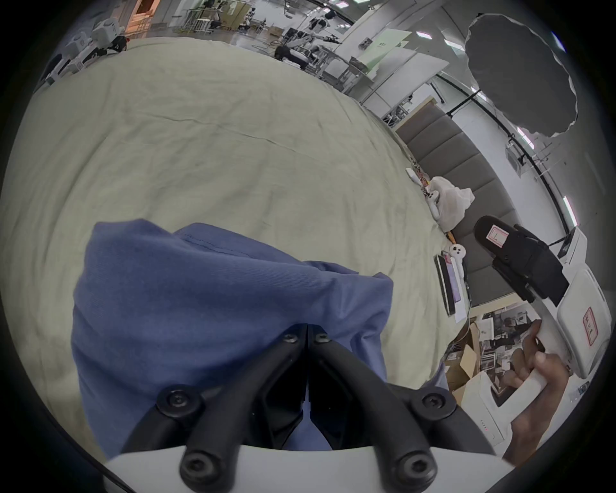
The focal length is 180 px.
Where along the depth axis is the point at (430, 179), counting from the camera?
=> 0.768 m
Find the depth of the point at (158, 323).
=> 0.073 m
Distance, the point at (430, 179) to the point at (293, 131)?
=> 0.855 m
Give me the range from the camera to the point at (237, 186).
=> 0.152 m
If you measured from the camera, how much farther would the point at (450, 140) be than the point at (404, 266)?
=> 0.372 m
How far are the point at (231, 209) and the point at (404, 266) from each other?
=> 0.265 m
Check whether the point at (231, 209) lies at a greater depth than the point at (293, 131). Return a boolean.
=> false
